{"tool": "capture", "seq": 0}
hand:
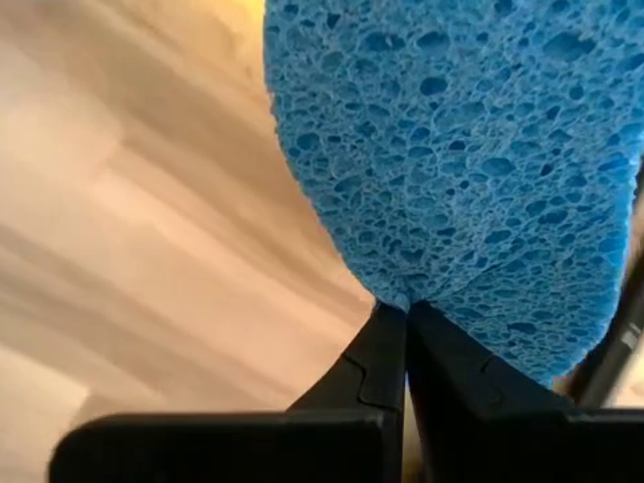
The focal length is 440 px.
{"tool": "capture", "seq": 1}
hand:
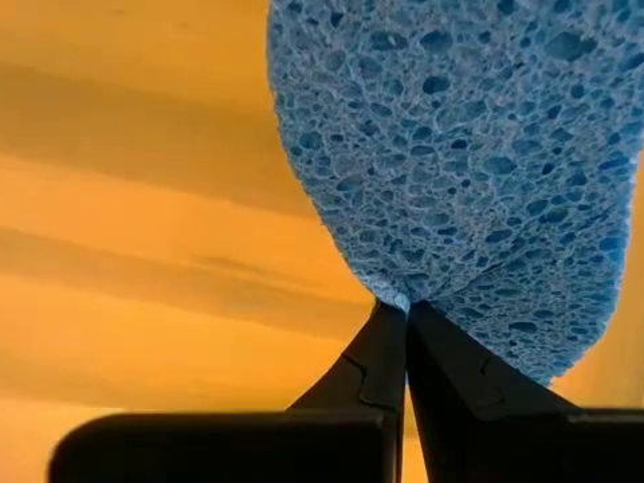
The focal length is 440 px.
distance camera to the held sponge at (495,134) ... 8.0 cm
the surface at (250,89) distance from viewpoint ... 15.6 cm
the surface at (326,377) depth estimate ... 6.7 cm
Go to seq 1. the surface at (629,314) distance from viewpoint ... 16.0 cm
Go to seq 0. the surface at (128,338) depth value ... 24.2 cm
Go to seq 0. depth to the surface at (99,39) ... 23.1 cm
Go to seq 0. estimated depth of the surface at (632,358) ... 28.3 cm
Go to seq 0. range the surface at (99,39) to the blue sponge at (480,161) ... 22.2 cm
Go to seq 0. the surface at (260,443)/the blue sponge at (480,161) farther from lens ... the blue sponge at (480,161)
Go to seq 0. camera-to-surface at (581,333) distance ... 10.5 cm
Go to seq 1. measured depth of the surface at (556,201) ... 8.6 cm
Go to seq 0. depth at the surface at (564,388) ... 28.2 cm
